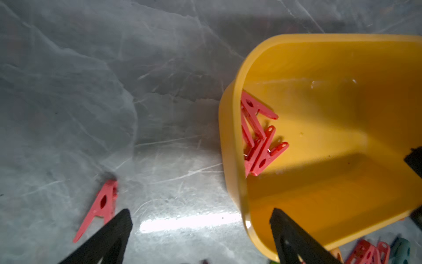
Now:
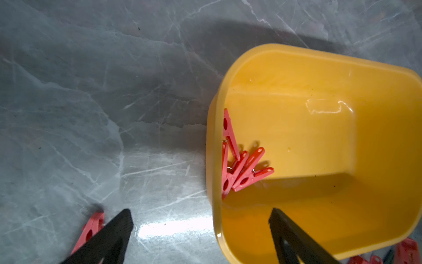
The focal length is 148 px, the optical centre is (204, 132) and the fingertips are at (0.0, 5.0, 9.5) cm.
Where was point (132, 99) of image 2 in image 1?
[147, 70]
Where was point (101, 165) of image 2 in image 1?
[115, 134]
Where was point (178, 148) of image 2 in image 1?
[190, 122]
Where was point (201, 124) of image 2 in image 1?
[213, 99]
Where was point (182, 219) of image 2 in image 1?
[193, 193]
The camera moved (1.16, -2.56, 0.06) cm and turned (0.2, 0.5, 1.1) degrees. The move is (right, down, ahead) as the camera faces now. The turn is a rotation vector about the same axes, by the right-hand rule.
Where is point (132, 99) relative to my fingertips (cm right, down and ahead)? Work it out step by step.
Same point in image 1: (147, 70)
Lens distortion: small
Corrected for the turn = (147, 70) rotated by (-0.2, -0.5, -1.1) degrees = (144, 72)
Parallax in y = 72 - 99 = -27 px
Pixels from centre = 72 - 132 = -60 px
Depth = (focal length × move down - pixels from centre × move ahead) / parallax = (148 × (-2.56) - (-60) × 0.06) / (-27) = (-378.88 - (-3.6)) / (-27) = -375.28 / (-27) = 13.9 cm
Right of the camera ≈ -6.8 cm
Down from the camera ≈ -2.9 cm
Offset = (right, down, depth) - fingertips = (-6.8, -2.9, 13.9) - (0.0, 5.0, 9.5) = (-6.8, -7.9, 4.4) cm
Between the fingers? no
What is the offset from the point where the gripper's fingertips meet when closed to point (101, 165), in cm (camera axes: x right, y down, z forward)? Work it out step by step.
Same point in image 1: (115, 134)
Lens distortion: small
Corrected for the turn = (115, 134) rotated by (-0.2, -0.5, -1.1) degrees = (113, 136)
Parallax in y = 136 - 165 = -29 px
Pixels from centre = 136 - 132 = 4 px
Depth = (focal length × move down - pixels from centre × move ahead) / parallax = (148 × (-2.56) - 4 × 0.06) / (-29) = (-378.88 - 0.24) / (-29) = -379.12 / (-29) = 13.1 cm
Right of the camera ≈ -9.2 cm
Down from the camera ≈ 2.7 cm
Offset = (right, down, depth) - fingertips = (-9.2, 2.7, 13.1) - (0.0, 5.0, 9.5) = (-9.2, -2.3, 3.6) cm
Between the fingers? no
